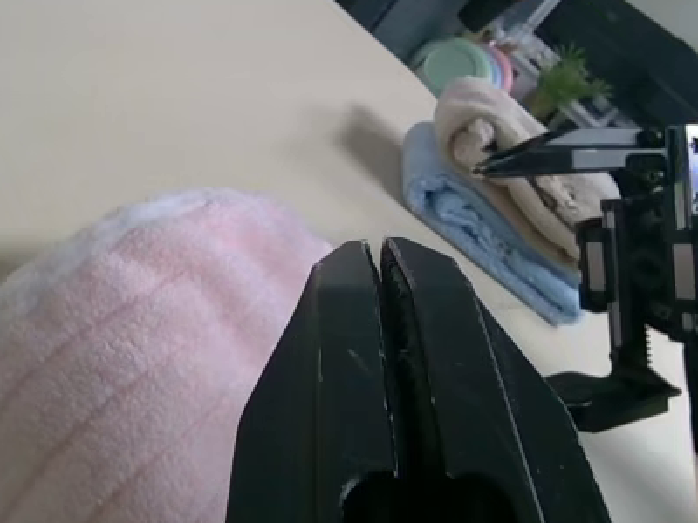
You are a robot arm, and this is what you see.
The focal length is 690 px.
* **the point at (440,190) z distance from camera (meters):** 0.462
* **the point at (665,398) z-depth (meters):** 0.249
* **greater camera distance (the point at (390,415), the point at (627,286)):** point at (627,286)
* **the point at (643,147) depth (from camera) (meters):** 0.245
